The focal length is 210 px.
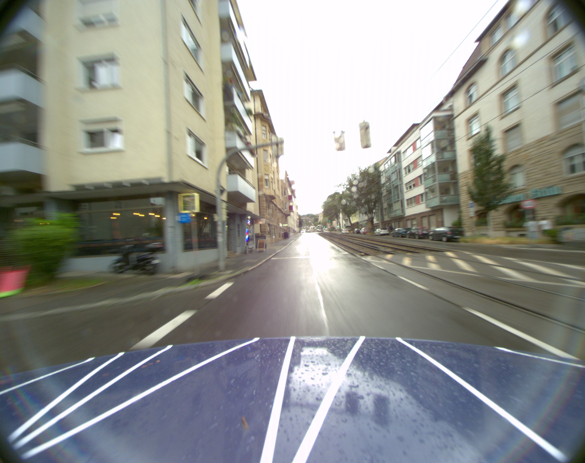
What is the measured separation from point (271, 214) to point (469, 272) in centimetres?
2537

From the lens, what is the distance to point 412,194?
113ft

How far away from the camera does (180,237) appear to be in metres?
8.70

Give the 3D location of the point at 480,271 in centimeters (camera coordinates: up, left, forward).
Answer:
(-136, -673, 741)

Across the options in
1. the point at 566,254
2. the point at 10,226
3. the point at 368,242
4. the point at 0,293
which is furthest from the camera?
the point at 368,242

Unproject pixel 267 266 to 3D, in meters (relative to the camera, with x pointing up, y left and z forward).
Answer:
(-1.80, 1.48, 11.47)

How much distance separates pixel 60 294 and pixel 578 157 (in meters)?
27.2

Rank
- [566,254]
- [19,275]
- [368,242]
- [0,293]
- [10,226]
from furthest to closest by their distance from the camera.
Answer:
[368,242]
[566,254]
[10,226]
[19,275]
[0,293]

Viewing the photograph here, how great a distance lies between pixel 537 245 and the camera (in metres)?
12.8

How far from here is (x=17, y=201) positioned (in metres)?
8.16

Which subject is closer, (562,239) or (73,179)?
(73,179)

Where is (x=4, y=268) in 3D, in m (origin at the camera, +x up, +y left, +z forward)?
(-1.02, 8.42, 5.99)

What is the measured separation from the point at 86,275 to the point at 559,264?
19445 millimetres

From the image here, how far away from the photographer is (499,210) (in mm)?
18887

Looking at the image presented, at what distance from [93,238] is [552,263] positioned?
19.4 meters

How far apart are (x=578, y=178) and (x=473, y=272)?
14.2 metres

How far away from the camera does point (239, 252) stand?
627 inches

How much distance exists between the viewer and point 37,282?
568cm

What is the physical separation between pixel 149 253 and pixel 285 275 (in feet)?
16.9

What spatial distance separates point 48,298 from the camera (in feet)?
18.3

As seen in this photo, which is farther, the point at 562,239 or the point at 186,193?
the point at 562,239

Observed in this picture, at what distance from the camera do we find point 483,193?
15723 millimetres

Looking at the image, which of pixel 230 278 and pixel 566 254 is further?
pixel 566 254
